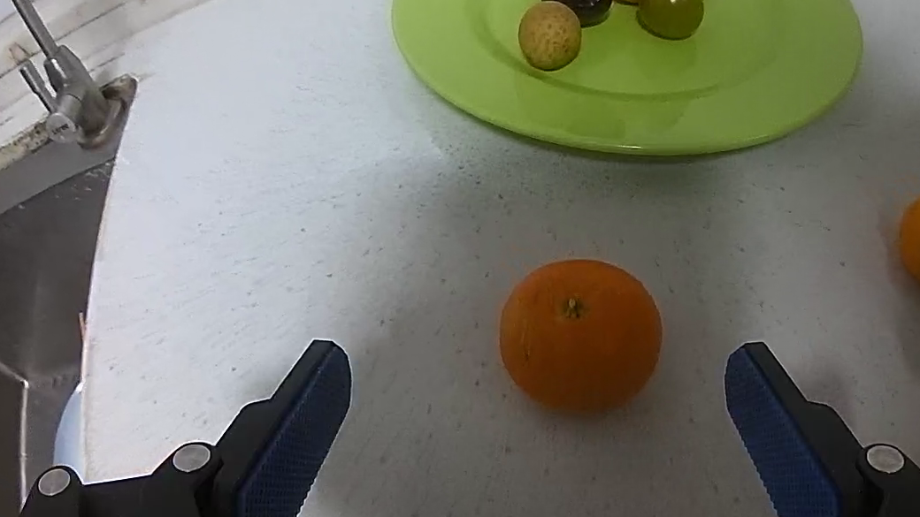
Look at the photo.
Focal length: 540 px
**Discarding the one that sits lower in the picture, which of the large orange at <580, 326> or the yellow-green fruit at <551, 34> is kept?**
the yellow-green fruit

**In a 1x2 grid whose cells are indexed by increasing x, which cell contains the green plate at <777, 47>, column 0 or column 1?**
column 1

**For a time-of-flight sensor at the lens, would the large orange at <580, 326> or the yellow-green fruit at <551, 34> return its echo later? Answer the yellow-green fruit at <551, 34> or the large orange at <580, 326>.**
the yellow-green fruit

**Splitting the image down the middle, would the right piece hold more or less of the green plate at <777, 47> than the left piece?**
more

